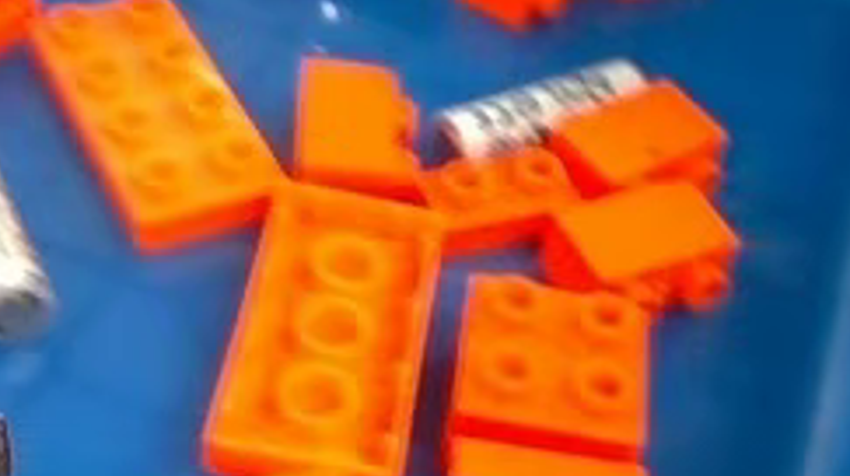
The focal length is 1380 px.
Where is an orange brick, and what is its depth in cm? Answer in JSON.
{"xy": [183, 159], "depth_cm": 25.3}
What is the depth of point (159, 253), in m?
0.251
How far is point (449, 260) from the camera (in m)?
0.255
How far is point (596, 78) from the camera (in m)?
0.280
